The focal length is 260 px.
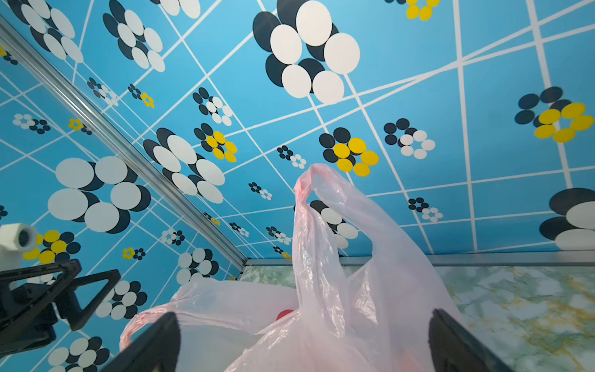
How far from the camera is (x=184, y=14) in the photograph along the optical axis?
438 millimetres

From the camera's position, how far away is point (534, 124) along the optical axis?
0.330m

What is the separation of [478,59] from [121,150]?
0.886 metres

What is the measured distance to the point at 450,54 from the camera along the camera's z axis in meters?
0.319

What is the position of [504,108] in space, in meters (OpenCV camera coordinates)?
(0.278, -0.098, 0.332)

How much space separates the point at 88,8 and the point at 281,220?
618 millimetres

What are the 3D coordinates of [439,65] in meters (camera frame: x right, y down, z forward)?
(0.189, -0.151, 0.331)

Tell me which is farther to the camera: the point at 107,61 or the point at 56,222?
the point at 56,222

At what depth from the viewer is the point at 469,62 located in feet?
1.035

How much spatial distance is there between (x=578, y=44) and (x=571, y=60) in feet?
0.053

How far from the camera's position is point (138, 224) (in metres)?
0.783

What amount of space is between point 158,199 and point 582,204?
0.993 meters

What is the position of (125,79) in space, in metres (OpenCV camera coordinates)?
(-0.410, -0.238, 0.606)

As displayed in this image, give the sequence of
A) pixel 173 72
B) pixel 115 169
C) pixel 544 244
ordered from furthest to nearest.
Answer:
1. pixel 115 169
2. pixel 173 72
3. pixel 544 244

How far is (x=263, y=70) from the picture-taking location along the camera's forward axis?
445 mm

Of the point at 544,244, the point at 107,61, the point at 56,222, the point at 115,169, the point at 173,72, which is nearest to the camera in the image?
the point at 544,244

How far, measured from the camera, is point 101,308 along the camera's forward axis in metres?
0.692

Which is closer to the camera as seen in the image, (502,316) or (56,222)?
(502,316)

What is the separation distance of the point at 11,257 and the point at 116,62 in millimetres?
439

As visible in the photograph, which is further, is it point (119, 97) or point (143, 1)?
point (119, 97)

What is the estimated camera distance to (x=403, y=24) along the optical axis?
31.8 centimetres

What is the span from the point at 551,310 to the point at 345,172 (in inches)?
14.63

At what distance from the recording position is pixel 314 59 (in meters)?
0.395
